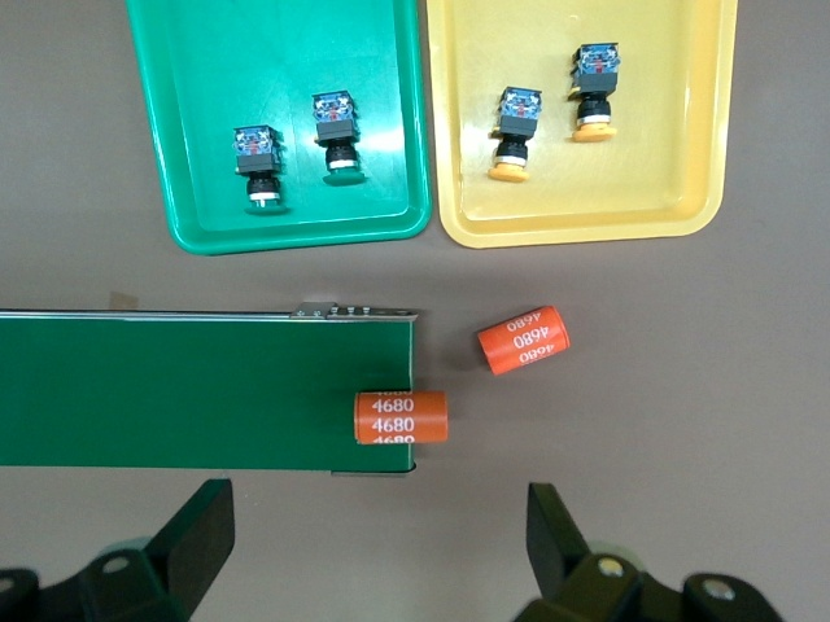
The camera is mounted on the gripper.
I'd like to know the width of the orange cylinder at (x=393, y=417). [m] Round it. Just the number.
0.04

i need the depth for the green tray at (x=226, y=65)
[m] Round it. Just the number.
0.47

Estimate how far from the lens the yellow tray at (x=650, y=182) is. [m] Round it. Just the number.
0.49

